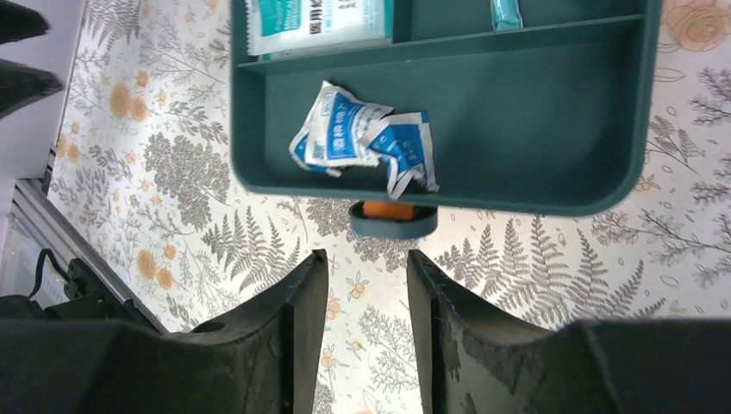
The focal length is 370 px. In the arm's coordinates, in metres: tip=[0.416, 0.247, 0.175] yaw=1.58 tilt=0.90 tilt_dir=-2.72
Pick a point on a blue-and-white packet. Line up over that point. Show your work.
Blue-and-white packet: pixel (396, 138)
Going straight down, the gripper lands at: (405, 242)
Error right in the image ≈ -0.007 m
Error up in the image ≈ 0.051 m
Image right, in the arm's axes = (cos(yaw), sin(yaw)) = (cos(1.58), sin(1.58)) = (-0.009, 1.000)
Image up, in the arm's axes = (-sin(yaw), cos(yaw)) = (-1.000, -0.009)
Move = error right × image right + error up × image up = -0.007 × (-0.009, 1.000) + 0.051 × (-1.000, -0.009) = (-0.051, -0.007) m
Goal = tip + move = (0.416, 0.247) + (-0.051, -0.007) = (0.365, 0.240) m
Length of the move = √((-0.051)² + (-0.007)²) = 0.051 m
Lined up already (within 0.02 m)? 0.051 ≥ 0.02, so no
